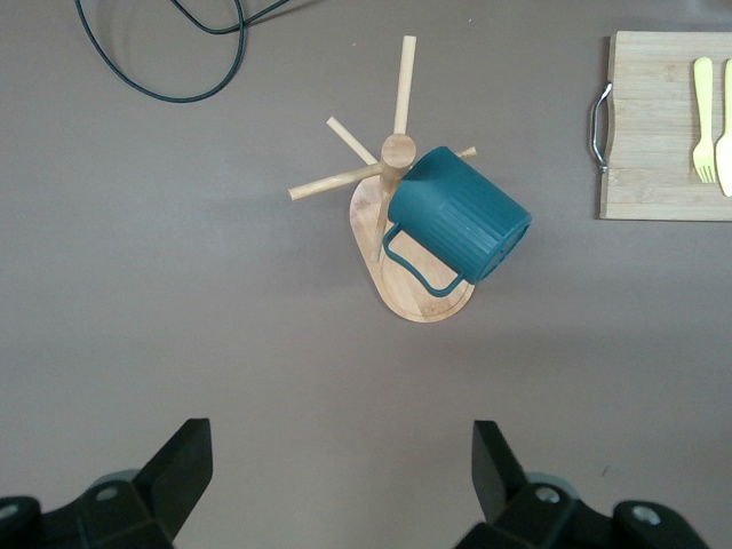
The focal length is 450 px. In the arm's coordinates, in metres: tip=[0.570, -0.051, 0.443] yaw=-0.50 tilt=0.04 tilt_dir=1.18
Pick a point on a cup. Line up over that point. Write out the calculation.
Cup: pixel (463, 224)
Spot straight below the gripper: (364, 309)
Gap right in the picture: about 0.084 m
Gap up in the picture: about 0.094 m
Picture right, in the arm's axes = (cos(yaw), sin(yaw)) = (cos(-0.50), sin(-0.50)) = (0.878, -0.479)
Picture up, in the arm's axes = (-sin(yaw), cos(yaw)) = (0.479, 0.878)
Move = gap right * picture right + gap up * picture up = 0.084 * (0.878, -0.479) + 0.094 * (0.479, 0.878) = (0.119, 0.042) m
Target = tip + move = (0.570, -0.051) + (0.119, 0.042) = (0.689, -0.009) m
Distance to move = sqrt(0.119^2 + 0.042^2) = 0.126 m
Lined up already (within 0.02 m)? 0.126 >= 0.02, so no
